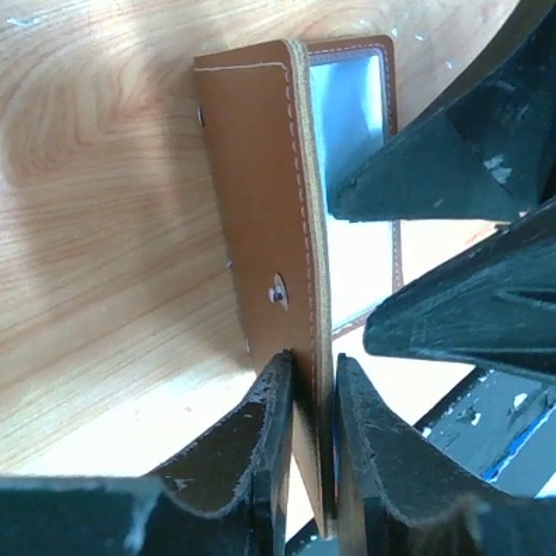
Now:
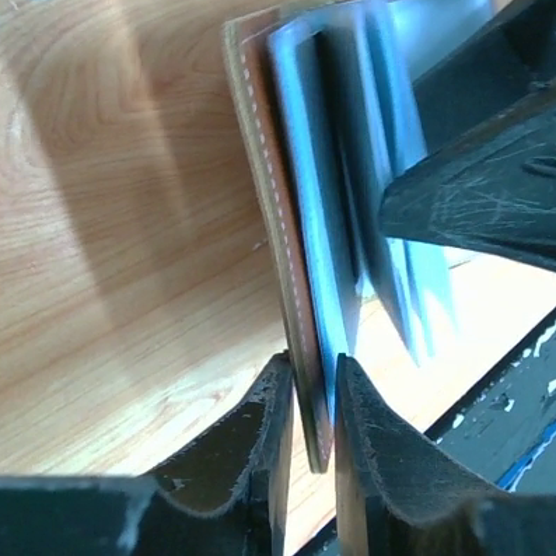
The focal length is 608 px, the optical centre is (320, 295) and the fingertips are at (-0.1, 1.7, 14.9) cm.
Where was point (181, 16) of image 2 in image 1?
[158, 43]
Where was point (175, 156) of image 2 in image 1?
[151, 176]
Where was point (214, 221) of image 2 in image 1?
[187, 240]
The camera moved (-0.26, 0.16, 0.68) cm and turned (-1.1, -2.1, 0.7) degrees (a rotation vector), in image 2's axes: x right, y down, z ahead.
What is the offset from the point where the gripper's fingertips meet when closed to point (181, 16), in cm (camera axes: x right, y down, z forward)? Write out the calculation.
Same point in image 1: (158, 43)
Lens distortion: small, but the parallax is too slight for a reliable depth
Depth: about 15.7 cm
Right of the camera = (x - centre x) * depth / focal length = (181 - 320) * 15.7 / 608 = -3.6 cm
Down from the camera = (y - centre y) * depth / focal length = (16 - 295) * 15.7 / 608 = -7.2 cm
From the fingertips = (right, down, depth) - fingertips = (-3.6, -7.2, 15.7) - (-0.1, 1.7, 14.9) = (-3.5, -8.9, 0.8) cm
If I closed now, would that point be between the fingertips? no
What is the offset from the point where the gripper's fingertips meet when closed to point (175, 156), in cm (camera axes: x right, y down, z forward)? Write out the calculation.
Same point in image 1: (151, 176)
Lens distortion: small
Corrected for the turn = (151, 176) rotated by (1.1, 2.1, -0.7) degrees = (173, 167)
Disparity in y = 167 - 156 = 11 px
Pixels from centre = 167 - 295 = -128 px
Depth = (focal length * move down - pixels from centre * move ahead) / disparity = (608 * 0.16 - (-128) * 0.68) / 11 = (97.28 - (-87.04)) / 11 = 184.32 / 11 = 16.8 cm
Right of the camera = (x - centre x) * depth / focal length = (175 - 320) * 16.8 / 608 = -4.0 cm
Down from the camera = (y - centre y) * depth / focal length = (156 - 295) * 16.8 / 608 = -3.8 cm
From the fingertips = (right, down, depth) - fingertips = (-4.0, -3.8, 16.8) - (-0.1, 1.7, 14.9) = (-3.9, -5.5, 1.9) cm
If I closed now, would that point be between the fingertips? no
